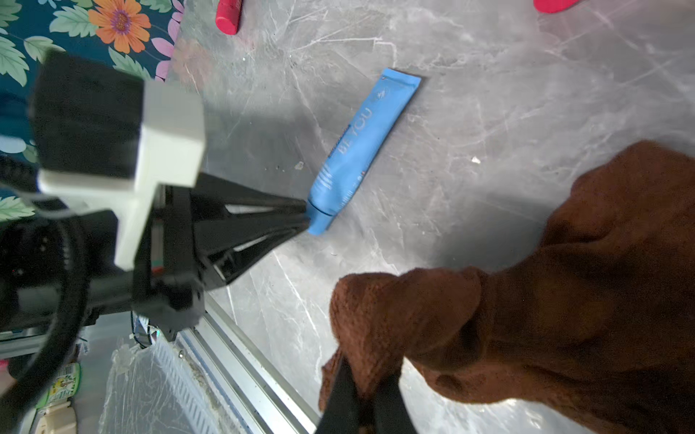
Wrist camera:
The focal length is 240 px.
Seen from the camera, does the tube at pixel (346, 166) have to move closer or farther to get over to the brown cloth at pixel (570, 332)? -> Closer.
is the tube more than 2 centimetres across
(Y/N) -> Y.
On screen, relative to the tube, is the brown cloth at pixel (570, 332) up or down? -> Down.
